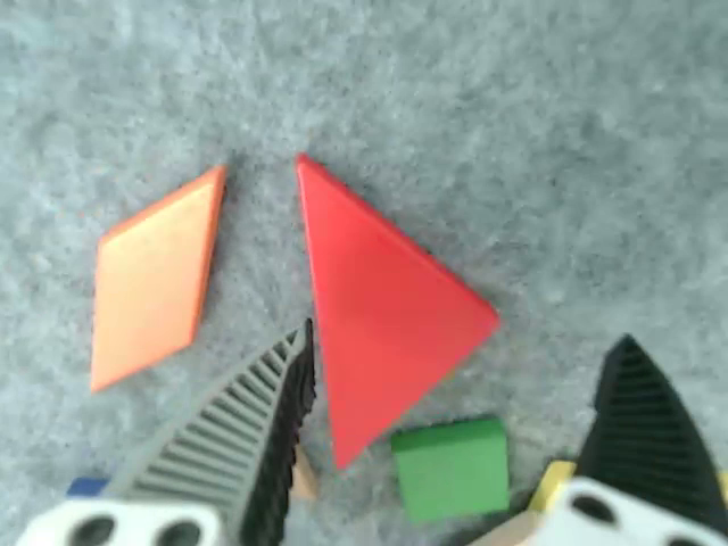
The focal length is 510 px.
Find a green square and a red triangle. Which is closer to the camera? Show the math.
Green square: pixel (451, 465), depth ≈ 15.9 cm
Red triangle: pixel (400, 319), depth ≈ 13.3 cm
Compare the depths: 13.3 < 15.9
Answer: red triangle
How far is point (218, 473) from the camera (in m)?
0.080
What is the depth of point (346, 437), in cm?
15.2
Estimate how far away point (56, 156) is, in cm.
11.9
